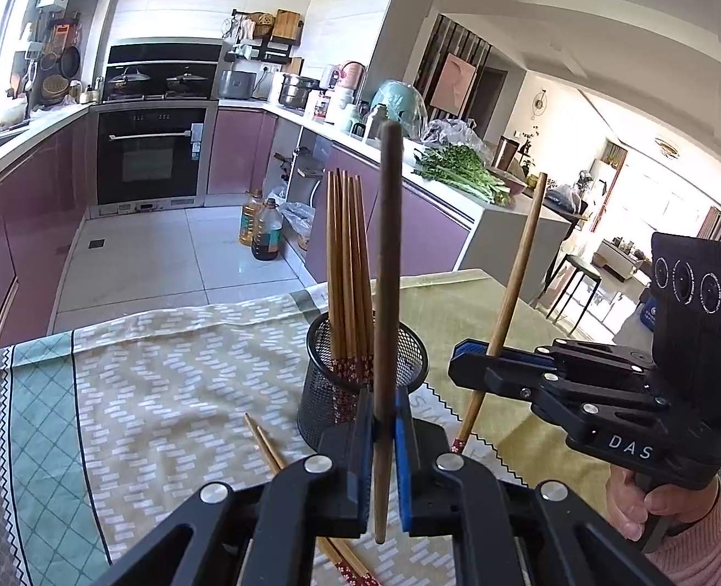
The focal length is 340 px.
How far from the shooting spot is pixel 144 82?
1558 mm

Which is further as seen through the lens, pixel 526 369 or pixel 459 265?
pixel 459 265

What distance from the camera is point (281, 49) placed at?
7.108 feet

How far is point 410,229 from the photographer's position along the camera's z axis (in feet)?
3.268

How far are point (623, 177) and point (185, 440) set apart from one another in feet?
24.631

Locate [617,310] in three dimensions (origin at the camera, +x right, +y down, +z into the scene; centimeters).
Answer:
(329.9, 17.4, 344.1)

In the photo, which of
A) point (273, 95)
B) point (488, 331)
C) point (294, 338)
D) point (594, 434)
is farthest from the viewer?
point (273, 95)

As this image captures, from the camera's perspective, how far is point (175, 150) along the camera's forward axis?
1.844 m

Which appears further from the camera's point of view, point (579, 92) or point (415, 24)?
point (579, 92)

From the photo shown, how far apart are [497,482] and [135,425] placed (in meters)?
0.269

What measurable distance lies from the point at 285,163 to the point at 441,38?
8.287ft

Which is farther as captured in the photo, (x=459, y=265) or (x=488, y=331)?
(x=459, y=265)

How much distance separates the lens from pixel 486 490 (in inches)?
2.47

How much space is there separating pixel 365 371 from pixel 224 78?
7.952 feet

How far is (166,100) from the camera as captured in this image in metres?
1.607

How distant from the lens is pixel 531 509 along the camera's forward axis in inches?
2.38

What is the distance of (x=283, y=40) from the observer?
2.105m

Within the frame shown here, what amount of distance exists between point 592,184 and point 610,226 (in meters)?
1.004

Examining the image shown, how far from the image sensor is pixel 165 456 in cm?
20.6

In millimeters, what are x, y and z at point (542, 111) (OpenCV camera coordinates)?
(2672, -2789, 4011)

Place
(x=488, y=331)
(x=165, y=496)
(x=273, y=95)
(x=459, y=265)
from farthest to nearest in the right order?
(x=273, y=95), (x=459, y=265), (x=488, y=331), (x=165, y=496)

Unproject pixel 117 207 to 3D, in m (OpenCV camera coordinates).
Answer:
(-1.657, -0.597, 1.809)

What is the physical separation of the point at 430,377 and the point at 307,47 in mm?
2690
